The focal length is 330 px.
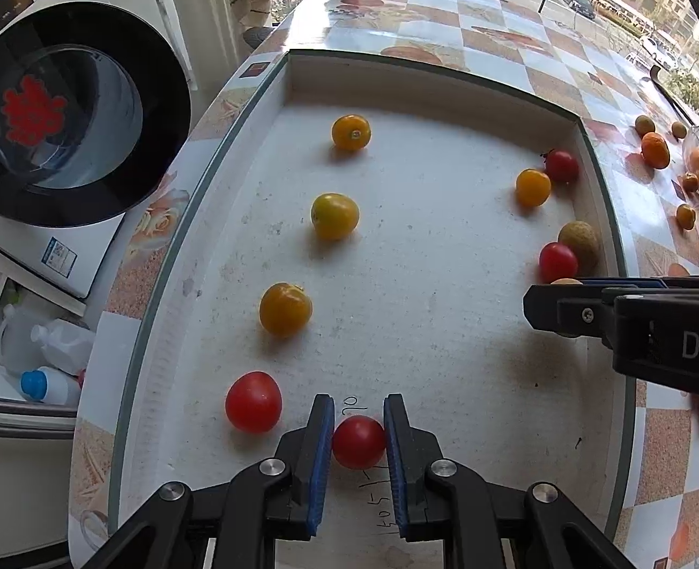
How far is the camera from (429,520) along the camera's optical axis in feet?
0.196

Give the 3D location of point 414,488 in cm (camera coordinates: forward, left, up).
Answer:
(6.9, -1.6, -5.0)

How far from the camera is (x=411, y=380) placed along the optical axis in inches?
5.21

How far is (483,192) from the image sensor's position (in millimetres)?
173

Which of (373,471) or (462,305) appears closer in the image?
(373,471)

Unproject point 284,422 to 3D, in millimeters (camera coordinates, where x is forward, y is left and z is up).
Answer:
(125, 27, -56)

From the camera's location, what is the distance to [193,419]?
0.126 metres

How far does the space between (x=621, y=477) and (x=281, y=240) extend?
0.639 feet

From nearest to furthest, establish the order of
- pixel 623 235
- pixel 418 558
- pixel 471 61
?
1. pixel 418 558
2. pixel 623 235
3. pixel 471 61

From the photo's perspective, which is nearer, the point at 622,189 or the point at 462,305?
the point at 462,305

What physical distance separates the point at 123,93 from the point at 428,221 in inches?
22.91

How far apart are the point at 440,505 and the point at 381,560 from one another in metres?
0.072

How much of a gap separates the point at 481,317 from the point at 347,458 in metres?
0.086

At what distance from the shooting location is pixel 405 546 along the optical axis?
0.104 m

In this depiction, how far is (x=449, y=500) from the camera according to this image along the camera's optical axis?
0.064m

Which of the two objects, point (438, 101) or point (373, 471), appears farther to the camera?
point (438, 101)

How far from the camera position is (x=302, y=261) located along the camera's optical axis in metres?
0.154

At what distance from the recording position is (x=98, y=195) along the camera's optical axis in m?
0.513

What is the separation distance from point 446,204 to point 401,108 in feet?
0.284

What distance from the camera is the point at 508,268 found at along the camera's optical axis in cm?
15.5

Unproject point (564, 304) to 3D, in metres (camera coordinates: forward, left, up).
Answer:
(0.101, -0.077, -0.005)

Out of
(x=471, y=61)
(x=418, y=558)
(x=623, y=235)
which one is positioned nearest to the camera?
(x=418, y=558)

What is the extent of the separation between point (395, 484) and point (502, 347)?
3.50 inches
